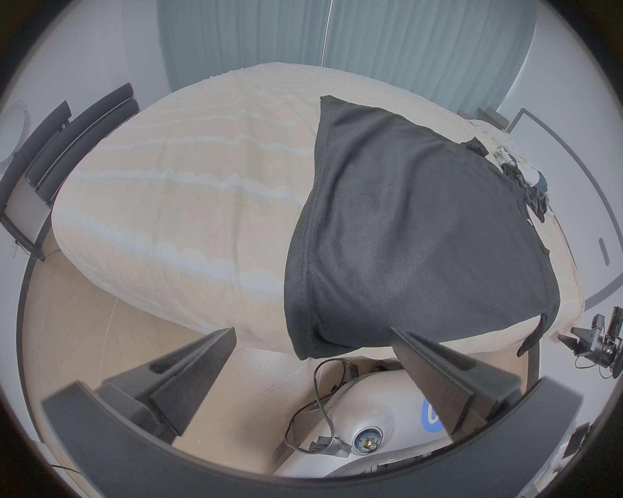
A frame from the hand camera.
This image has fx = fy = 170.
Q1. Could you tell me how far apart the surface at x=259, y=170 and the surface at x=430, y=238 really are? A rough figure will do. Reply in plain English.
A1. Roughly 18 cm.

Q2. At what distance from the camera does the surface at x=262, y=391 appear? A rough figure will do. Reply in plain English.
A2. Looks like 39 cm.

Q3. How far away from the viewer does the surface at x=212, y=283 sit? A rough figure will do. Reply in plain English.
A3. It's 11 cm away.

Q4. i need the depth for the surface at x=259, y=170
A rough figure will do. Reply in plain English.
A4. 15 cm or so.

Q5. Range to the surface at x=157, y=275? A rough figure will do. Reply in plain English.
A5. That's 11 cm.

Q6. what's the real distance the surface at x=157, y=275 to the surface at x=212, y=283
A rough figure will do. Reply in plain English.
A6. About 5 cm.

